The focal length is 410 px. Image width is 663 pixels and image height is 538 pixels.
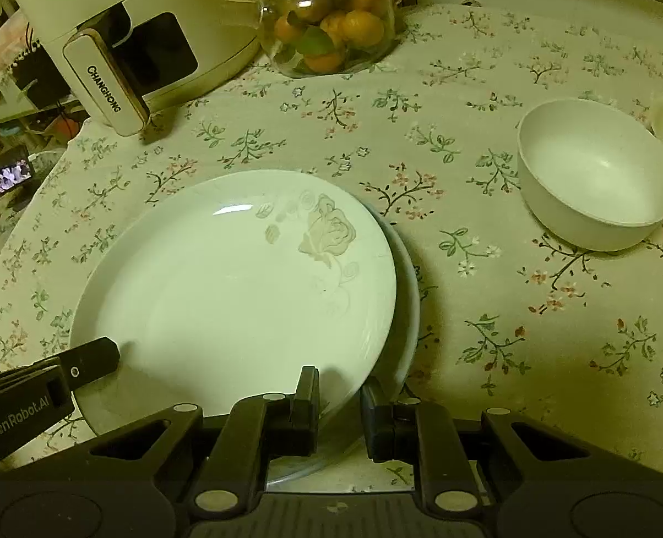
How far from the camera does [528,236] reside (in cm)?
23.9

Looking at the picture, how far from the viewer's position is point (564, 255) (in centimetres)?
22.8

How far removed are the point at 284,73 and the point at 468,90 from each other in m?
0.181

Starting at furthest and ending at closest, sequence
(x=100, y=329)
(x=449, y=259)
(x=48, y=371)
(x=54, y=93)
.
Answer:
(x=54, y=93) → (x=449, y=259) → (x=100, y=329) → (x=48, y=371)

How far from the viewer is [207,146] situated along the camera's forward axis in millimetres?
345

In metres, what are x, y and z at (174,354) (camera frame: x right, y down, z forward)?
(-0.079, 0.042, 0.190)

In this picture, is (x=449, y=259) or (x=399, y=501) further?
(x=449, y=259)

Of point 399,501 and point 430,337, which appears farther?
point 430,337

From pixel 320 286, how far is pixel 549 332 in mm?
132

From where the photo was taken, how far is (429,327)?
0.732ft

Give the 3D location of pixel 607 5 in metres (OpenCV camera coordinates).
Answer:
(0.326, -0.320, 0.327)

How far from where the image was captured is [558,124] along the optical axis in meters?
0.239

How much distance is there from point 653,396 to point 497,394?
10.0 centimetres

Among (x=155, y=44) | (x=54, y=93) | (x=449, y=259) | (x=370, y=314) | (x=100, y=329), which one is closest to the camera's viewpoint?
(x=370, y=314)

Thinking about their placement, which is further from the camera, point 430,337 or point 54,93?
point 54,93

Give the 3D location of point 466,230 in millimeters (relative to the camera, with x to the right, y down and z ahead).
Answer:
(86, -25, 250)

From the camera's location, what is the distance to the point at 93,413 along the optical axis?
0.155 metres

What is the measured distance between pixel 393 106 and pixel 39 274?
1.191ft

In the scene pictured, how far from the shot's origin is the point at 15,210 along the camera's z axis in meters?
0.661

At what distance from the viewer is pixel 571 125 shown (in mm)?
238

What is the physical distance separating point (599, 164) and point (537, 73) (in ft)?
0.450

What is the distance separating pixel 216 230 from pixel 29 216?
332mm

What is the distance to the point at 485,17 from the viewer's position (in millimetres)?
379
